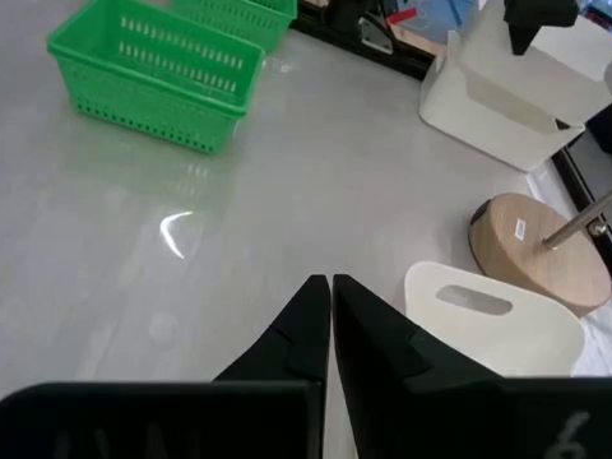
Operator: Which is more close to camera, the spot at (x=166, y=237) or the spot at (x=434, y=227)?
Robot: the spot at (x=166, y=237)
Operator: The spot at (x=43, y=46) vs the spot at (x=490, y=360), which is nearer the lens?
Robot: the spot at (x=490, y=360)
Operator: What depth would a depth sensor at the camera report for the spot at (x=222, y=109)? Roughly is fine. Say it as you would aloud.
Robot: thirty-three centimetres
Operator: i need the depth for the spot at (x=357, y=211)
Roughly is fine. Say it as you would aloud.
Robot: thirty-nine centimetres
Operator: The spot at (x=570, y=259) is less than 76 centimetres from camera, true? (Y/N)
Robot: Y
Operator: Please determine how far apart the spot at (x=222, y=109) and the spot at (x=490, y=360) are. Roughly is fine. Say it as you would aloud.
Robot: twenty-nine centimetres
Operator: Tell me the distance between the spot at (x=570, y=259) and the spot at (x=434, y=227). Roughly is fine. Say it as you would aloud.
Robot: thirteen centimetres
